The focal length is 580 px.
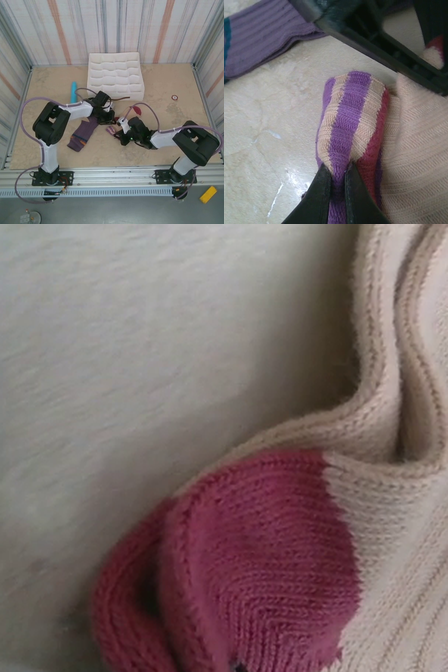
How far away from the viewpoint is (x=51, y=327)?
7.0 centimetres

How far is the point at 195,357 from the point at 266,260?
0.018m

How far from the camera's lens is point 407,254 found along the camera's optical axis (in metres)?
0.106

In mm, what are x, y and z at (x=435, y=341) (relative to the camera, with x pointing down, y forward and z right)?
(-20, 115, 41)

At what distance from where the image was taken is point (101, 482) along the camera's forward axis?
7.8 centimetres

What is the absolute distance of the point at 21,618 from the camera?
75 mm

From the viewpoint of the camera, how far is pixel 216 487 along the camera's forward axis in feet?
0.271

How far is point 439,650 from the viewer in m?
0.140

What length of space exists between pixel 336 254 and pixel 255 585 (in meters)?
0.055

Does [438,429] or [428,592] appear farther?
[428,592]

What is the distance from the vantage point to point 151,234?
75 millimetres

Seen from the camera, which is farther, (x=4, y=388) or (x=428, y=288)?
(x=428, y=288)

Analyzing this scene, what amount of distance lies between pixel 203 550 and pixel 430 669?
88mm

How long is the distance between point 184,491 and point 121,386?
18 millimetres

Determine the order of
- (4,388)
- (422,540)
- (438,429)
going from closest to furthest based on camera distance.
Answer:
(4,388) → (438,429) → (422,540)

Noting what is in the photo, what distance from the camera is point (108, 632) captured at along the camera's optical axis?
0.244 feet

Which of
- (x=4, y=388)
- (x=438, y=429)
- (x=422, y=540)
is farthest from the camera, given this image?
(x=422, y=540)

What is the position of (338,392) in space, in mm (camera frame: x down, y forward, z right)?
(-9, 103, 20)

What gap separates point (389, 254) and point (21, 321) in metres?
0.063

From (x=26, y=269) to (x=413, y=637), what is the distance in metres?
0.114

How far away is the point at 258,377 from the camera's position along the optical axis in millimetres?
91

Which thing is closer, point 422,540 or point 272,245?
point 272,245

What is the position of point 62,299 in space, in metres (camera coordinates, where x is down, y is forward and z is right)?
(-0.018, 0.070, -0.020)
